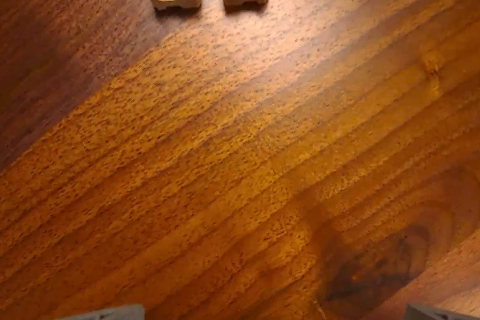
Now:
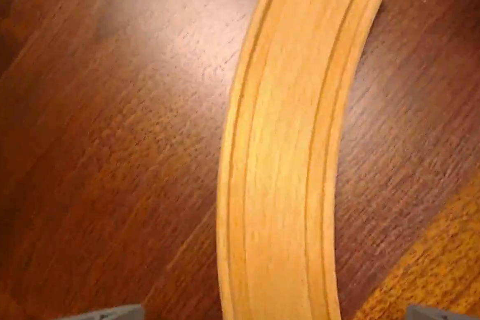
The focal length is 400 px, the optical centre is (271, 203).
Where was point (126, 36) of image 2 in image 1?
out of view
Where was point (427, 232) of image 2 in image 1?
out of view
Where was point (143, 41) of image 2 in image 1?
out of view
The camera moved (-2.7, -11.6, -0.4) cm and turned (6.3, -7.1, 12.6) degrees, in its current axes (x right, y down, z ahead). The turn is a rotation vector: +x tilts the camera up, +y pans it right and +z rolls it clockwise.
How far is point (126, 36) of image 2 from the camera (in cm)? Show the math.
Same point in image 1: out of view, so can't triangulate
Depth ≈ 14.8 cm
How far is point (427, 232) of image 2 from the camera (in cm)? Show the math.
Same point in image 1: out of view, so can't triangulate
Depth ≈ 14.5 cm
